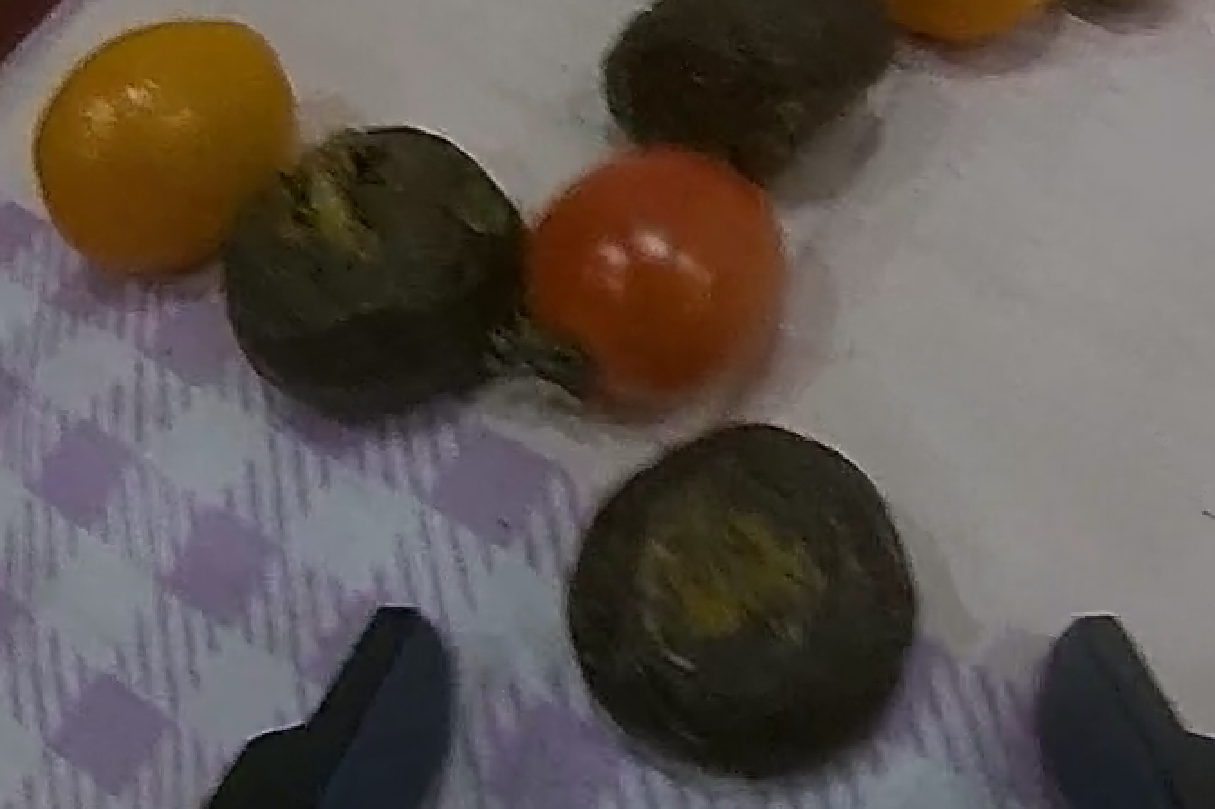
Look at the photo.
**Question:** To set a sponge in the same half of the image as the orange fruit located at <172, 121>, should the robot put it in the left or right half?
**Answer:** Left.

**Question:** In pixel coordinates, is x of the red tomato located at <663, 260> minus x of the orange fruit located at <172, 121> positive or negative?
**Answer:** Positive.

